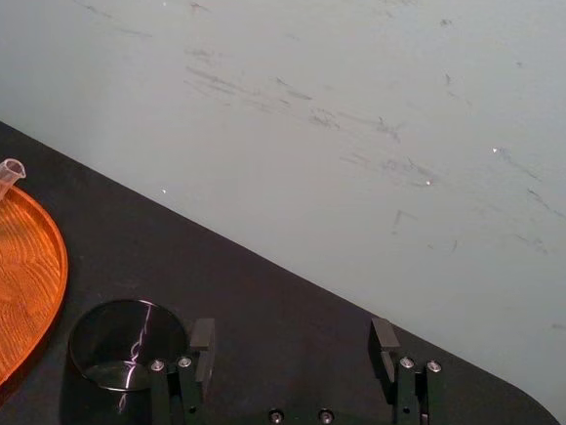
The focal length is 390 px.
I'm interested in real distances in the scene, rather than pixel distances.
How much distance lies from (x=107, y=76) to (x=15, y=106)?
157 mm

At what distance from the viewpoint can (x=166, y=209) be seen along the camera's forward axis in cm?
46.3

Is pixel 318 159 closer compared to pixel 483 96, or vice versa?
pixel 483 96

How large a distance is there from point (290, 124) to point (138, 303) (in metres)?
0.237

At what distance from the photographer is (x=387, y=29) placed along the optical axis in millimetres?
346

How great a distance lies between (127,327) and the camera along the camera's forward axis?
0.253 metres

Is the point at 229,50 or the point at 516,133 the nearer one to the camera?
the point at 516,133

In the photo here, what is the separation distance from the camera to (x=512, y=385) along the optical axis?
0.424 metres

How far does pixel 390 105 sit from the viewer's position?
36.7cm

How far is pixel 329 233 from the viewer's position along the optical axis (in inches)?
16.95

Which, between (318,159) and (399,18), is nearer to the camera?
(399,18)

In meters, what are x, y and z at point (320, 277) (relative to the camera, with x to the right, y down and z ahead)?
(0.044, 0.077, 0.453)

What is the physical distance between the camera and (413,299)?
43.3 centimetres

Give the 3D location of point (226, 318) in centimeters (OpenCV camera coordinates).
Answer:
(-5.1, 9.6, 34.4)

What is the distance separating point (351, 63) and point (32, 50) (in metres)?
0.382

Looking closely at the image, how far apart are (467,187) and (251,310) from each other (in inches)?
9.53

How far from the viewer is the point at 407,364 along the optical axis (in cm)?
15.1

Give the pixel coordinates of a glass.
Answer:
(122,350)
